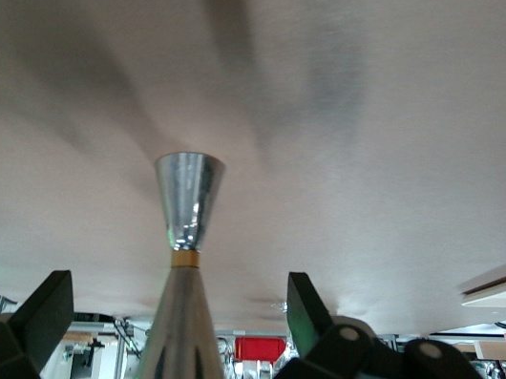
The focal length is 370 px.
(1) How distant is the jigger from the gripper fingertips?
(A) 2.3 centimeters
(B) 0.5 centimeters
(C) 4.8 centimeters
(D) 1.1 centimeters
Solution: (A)
